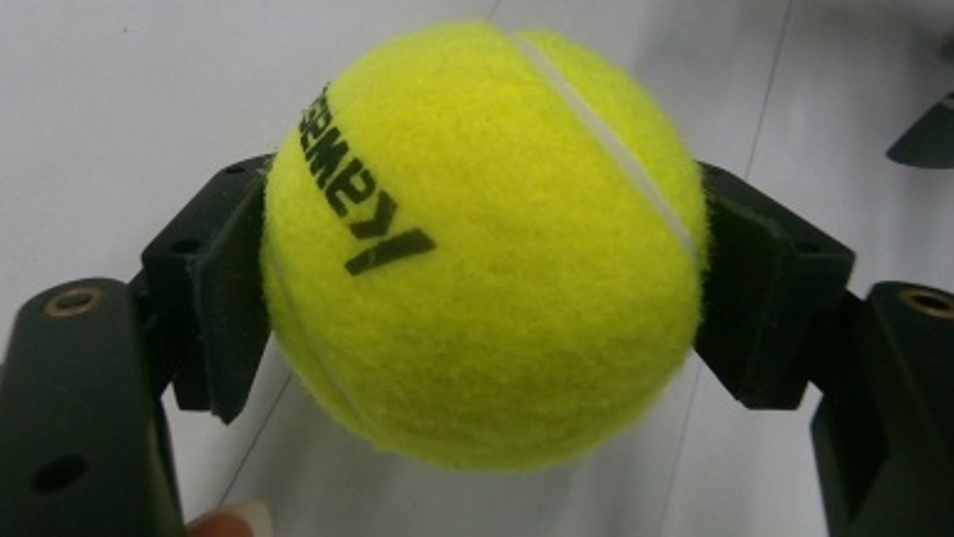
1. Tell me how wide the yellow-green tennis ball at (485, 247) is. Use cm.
That'd be about 5.0 centimetres.
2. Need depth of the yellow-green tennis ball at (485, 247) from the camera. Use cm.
I'd say 4.9 centimetres.
